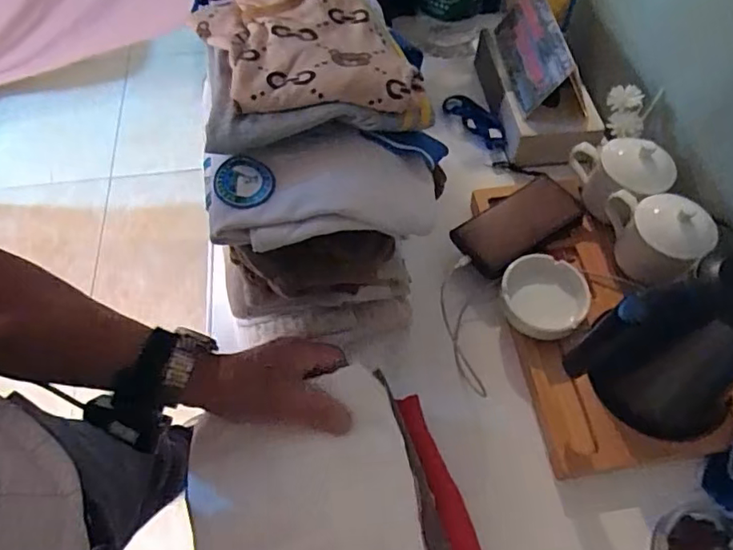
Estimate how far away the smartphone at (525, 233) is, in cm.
72.8
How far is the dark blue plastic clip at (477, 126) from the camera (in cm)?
87.5
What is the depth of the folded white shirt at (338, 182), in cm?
50.9
